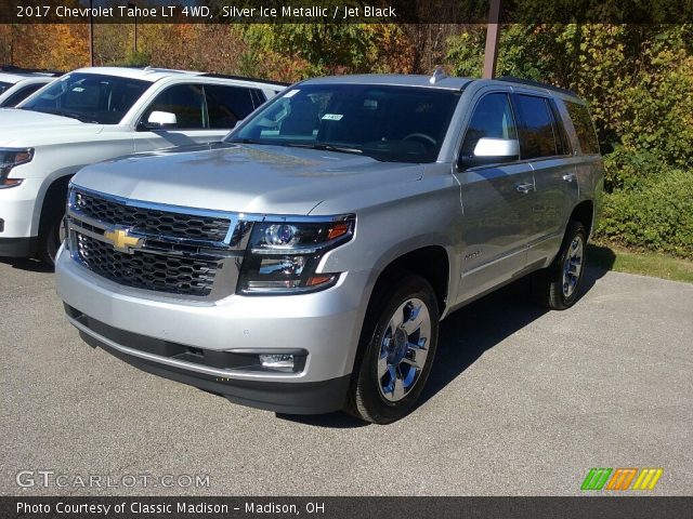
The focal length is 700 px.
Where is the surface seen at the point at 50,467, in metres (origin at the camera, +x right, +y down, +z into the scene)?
(-1.37, 0.96, 3.23)

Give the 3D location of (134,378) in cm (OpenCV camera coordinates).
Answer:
(-128, 72, 422)

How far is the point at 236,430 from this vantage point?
146 inches

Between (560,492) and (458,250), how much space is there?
1464 mm

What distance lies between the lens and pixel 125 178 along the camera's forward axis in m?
3.52

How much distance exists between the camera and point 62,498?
3016 mm

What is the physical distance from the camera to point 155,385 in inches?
164

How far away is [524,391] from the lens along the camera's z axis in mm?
4469

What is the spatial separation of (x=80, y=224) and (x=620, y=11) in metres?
9.02

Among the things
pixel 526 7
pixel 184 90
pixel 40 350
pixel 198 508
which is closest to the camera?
pixel 198 508

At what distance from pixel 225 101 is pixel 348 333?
5338mm

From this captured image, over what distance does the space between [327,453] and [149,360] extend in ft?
3.28

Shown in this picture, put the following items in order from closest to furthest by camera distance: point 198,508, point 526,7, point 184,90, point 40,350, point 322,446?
point 198,508
point 322,446
point 40,350
point 184,90
point 526,7

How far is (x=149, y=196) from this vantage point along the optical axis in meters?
3.33

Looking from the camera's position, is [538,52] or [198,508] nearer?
[198,508]

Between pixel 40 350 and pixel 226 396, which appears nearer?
pixel 226 396

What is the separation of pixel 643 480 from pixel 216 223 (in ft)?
8.09

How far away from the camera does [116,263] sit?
3.50 m

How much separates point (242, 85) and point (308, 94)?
3.29 meters

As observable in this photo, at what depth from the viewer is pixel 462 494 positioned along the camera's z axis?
327 centimetres

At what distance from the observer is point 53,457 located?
3311mm

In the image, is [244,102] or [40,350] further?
[244,102]

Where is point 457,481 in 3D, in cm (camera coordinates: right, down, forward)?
(53, 107, 336)
